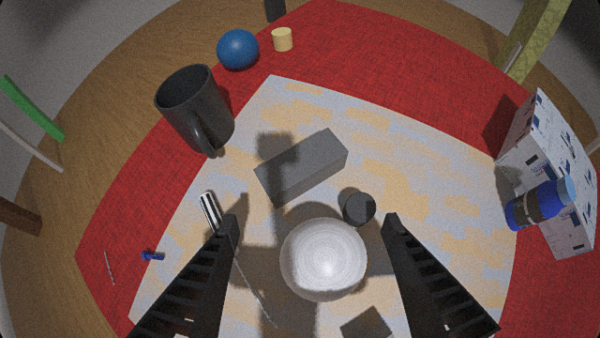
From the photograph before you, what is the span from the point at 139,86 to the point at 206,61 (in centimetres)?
78.2

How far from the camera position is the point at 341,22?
14.32 inches

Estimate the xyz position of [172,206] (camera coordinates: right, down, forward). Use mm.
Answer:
(-149, 43, 214)

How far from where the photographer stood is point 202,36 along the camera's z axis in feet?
6.028

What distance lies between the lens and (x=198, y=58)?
1618mm

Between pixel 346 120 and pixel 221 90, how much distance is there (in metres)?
0.187

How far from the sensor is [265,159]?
23.1cm

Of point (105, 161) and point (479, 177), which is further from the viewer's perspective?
point (105, 161)

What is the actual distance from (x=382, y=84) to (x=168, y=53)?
7.985 feet

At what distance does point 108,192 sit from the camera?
228 millimetres

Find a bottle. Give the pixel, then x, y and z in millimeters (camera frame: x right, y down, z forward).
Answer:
[529,203], at (258, 39, 136)

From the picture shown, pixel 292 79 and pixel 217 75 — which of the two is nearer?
pixel 292 79

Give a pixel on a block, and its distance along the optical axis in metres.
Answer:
[302,167], 0.184 metres

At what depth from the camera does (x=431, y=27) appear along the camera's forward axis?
5.697 feet

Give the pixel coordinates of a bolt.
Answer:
(149, 256)

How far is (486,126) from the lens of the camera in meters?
0.235

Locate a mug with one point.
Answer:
(200, 105)

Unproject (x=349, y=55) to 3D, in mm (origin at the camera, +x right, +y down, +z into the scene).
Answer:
(80, -184, 306)

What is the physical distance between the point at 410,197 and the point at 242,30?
0.309 m

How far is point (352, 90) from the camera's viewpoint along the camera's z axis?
26.9 cm

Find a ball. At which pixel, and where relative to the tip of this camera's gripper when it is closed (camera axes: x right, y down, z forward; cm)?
(322, 259), offset (0.6, 1.6, -2.2)

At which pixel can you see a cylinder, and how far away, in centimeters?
(359, 209), 17.5 centimeters

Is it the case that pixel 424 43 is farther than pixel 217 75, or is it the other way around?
pixel 424 43
